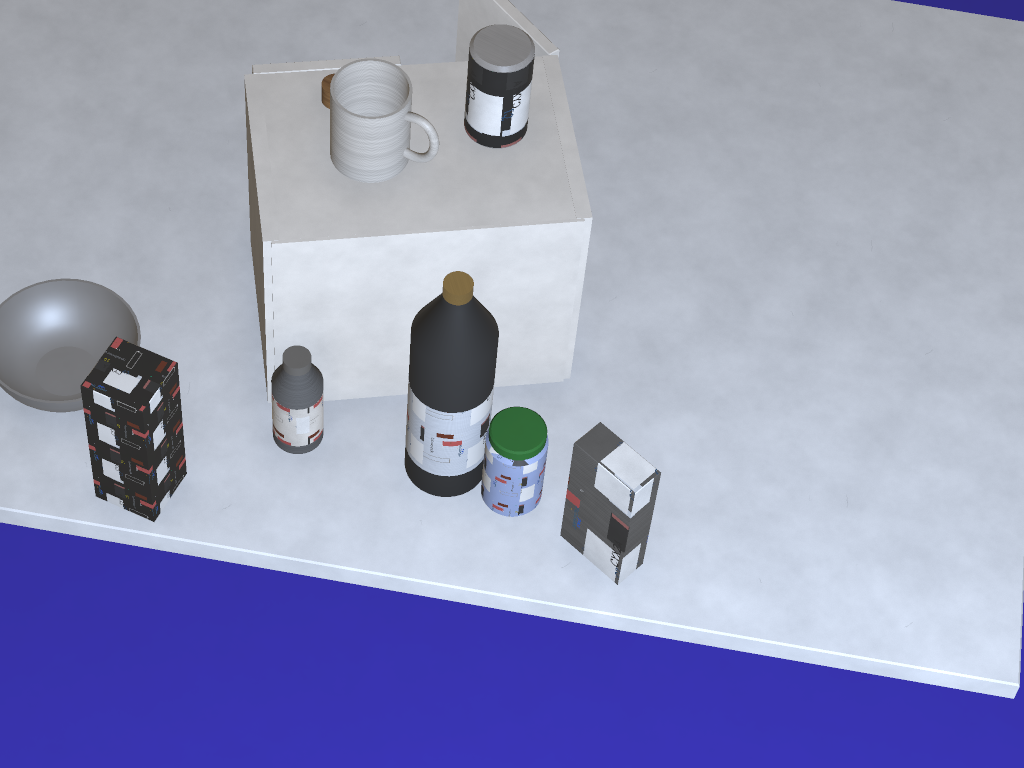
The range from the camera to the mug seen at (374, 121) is 2.37 meters.
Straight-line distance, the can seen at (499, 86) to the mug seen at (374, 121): 0.13 meters.
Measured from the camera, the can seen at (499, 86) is 2.41 meters away.
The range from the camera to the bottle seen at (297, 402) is 2.50 meters.
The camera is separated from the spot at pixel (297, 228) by 2.41 meters.
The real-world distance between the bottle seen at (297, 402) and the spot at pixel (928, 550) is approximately 0.69 meters.
